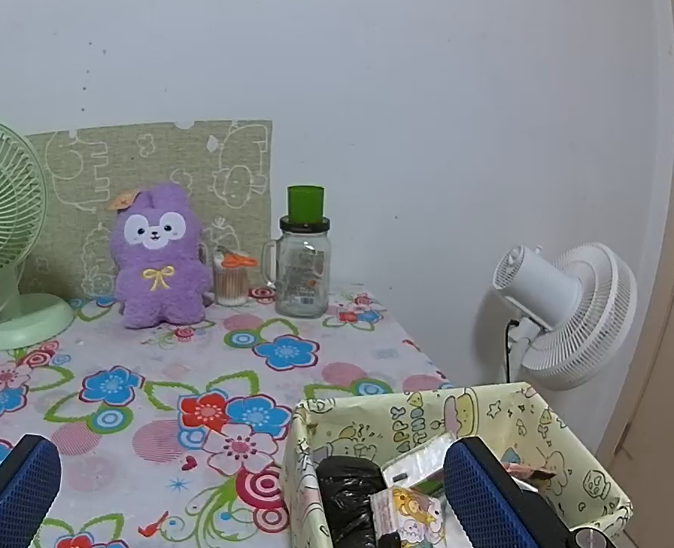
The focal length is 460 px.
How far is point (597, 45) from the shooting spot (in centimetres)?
84.7

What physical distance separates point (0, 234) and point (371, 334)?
1.656ft

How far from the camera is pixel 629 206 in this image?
1.004 meters

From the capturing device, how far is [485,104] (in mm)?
813

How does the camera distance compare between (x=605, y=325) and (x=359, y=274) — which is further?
(x=359, y=274)

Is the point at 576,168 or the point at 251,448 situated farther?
the point at 576,168

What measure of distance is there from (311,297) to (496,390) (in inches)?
14.49

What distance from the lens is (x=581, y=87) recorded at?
86.6 cm

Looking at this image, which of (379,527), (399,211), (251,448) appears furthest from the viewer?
(399,211)

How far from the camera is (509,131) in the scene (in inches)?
33.25

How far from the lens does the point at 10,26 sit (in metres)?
0.526

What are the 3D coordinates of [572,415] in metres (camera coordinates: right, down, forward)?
(0.688, 0.380, 1.162)

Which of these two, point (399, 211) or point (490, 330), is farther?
point (490, 330)

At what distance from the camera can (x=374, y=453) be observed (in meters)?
0.327

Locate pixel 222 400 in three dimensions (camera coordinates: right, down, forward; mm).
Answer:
(-118, 133, 463)

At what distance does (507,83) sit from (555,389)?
0.576m

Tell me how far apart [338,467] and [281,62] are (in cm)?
61.7

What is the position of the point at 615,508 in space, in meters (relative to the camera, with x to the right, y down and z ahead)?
(0.182, 0.137, 0.224)

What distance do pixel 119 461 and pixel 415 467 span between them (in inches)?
10.11

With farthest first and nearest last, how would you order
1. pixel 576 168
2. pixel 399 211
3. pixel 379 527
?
pixel 576 168
pixel 399 211
pixel 379 527

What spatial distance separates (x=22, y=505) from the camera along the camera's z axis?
7.0 cm

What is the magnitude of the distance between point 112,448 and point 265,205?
48.2cm

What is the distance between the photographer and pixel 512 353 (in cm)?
81.9
